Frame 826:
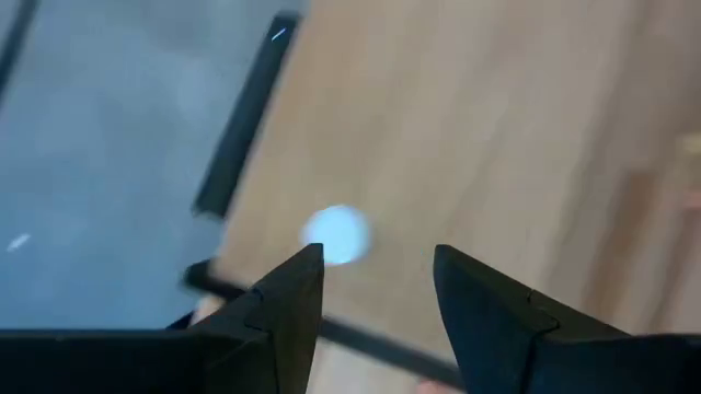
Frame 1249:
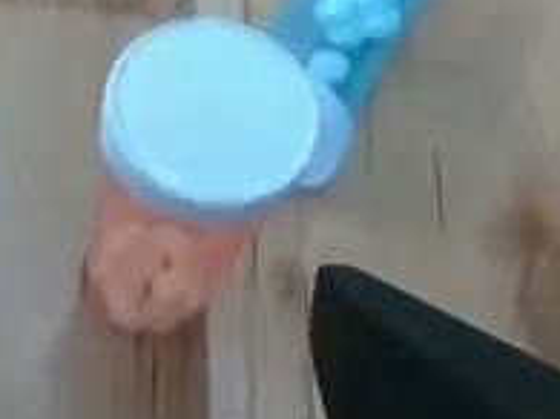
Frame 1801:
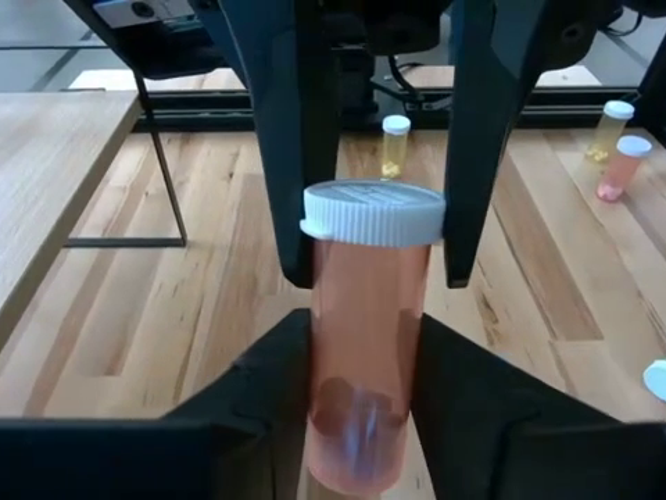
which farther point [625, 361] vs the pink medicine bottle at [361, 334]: Point [625, 361]
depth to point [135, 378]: 0.3 meters
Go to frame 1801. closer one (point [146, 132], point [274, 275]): Point [274, 275]
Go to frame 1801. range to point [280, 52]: 0.1 meters
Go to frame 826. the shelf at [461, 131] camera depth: 0.3 meters
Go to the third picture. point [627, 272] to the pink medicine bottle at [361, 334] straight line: 0.4 meters
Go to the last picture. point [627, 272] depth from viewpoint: 0.4 meters
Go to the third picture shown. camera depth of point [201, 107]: 0.6 meters
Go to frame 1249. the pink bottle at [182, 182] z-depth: 0.1 meters
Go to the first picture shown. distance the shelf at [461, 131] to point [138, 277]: 1.3 meters
